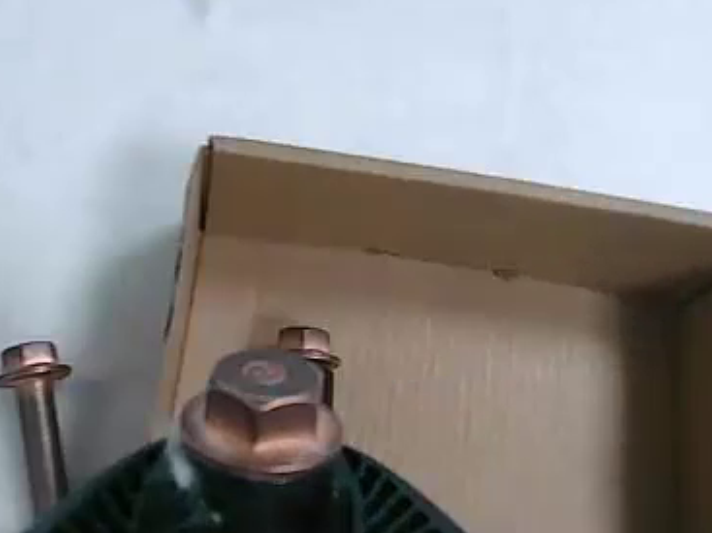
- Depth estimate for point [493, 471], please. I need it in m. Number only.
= 0.258
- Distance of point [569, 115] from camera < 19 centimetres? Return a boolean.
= False
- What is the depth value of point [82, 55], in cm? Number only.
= 28.2
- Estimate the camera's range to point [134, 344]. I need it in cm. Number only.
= 25.2
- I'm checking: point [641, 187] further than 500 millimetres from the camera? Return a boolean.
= False
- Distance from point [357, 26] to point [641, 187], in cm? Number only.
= 11.0
